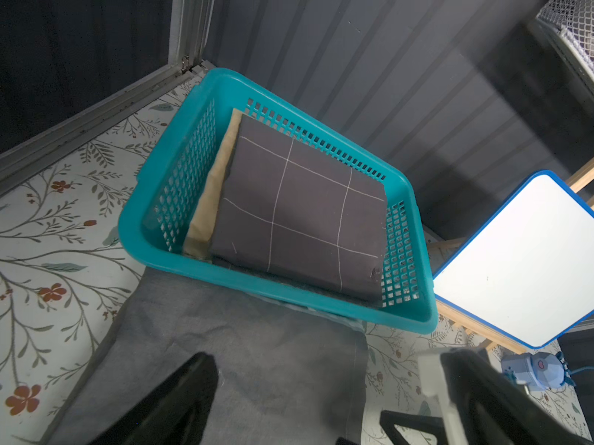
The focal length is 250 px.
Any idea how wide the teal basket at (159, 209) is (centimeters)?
35.7 cm
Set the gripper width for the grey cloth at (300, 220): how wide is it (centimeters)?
23.6 cm
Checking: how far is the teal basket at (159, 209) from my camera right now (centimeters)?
21.8 cm
